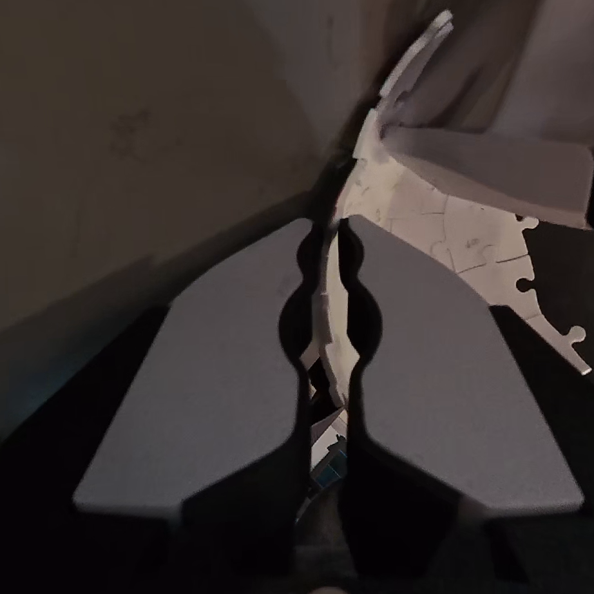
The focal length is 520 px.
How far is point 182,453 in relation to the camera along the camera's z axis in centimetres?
7.2

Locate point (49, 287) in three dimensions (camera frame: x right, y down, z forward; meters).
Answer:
(-0.037, -0.002, 0.082)

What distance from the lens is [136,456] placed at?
7.2 centimetres

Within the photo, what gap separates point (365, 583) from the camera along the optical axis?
5.4cm

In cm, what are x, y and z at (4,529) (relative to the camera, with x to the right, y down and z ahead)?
(-3.4, 2.6, 6.5)

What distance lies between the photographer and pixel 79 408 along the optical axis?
0.260 ft

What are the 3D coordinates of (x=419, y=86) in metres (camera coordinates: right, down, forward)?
(0.033, -0.057, 0.132)

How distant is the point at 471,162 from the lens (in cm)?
10.4

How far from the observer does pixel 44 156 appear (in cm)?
6.2

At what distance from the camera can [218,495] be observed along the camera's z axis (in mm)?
67

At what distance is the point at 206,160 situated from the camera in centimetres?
8.8

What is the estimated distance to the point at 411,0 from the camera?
0.324ft
